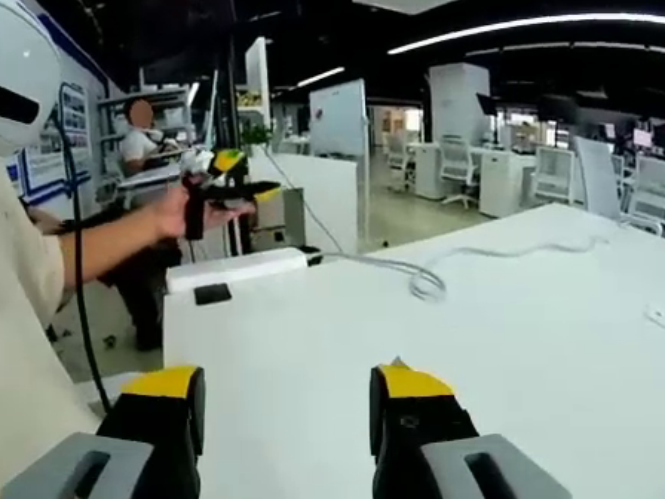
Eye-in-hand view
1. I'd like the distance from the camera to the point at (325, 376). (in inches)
Roughly 10.7 in.
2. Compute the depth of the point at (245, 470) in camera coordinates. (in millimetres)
About 173 mm from the camera.
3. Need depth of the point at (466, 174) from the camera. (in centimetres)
About 352.7 cm.
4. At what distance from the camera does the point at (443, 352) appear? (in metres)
I'd say 0.295 m.
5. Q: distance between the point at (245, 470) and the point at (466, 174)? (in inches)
Somewhere around 154.1 in.
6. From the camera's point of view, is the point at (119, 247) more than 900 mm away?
No.
